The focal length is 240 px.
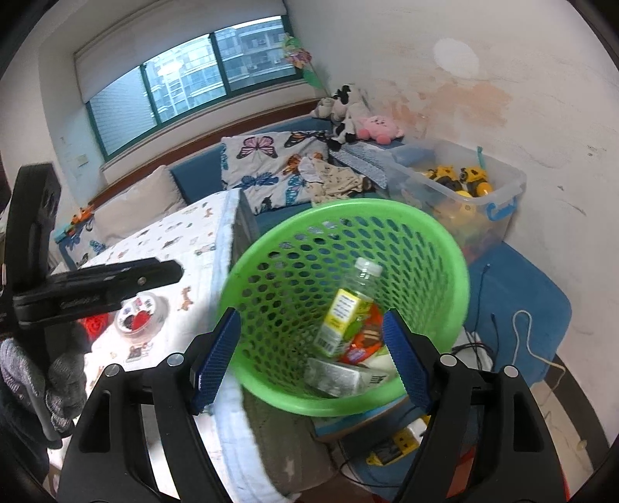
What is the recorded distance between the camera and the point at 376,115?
3.613ft

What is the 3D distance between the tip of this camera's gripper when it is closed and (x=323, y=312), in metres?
0.31

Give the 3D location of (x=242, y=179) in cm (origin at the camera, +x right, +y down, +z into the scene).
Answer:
(-36.1, -36.9, 117.7)

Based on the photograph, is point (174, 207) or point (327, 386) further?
point (174, 207)

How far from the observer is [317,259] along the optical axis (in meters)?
0.37

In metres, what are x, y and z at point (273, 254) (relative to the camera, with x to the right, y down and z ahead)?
(-0.054, 0.006, 0.337)

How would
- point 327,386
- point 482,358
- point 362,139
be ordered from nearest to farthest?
point 327,386 → point 482,358 → point 362,139

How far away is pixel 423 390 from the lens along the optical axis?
64 millimetres

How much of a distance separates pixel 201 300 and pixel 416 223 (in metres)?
0.30

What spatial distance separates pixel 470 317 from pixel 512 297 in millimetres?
155

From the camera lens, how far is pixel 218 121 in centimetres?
165.1

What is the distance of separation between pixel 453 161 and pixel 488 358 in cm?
68.0

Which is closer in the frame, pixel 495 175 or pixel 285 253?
pixel 285 253

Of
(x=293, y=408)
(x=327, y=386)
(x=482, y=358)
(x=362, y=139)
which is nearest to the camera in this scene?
(x=293, y=408)

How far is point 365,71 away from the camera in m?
0.98

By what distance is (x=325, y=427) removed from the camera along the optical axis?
33.1cm

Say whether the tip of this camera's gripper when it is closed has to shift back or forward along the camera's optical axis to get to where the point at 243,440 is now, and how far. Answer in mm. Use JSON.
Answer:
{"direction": "forward", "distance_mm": 19}

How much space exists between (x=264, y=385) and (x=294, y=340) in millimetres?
205

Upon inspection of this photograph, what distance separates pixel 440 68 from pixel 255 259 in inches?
34.71

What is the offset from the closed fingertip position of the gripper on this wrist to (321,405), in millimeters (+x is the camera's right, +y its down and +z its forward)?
(6, 77, 18)

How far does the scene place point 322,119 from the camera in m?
1.26

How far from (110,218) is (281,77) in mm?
1766

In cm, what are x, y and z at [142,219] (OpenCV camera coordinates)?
(-93.7, -16.7, 107.3)

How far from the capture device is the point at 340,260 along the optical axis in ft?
1.25

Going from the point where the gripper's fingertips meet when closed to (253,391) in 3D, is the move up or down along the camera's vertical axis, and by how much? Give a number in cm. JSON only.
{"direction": "down", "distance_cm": 8.2}

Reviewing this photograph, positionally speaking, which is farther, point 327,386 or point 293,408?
point 327,386

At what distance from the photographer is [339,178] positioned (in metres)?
1.06
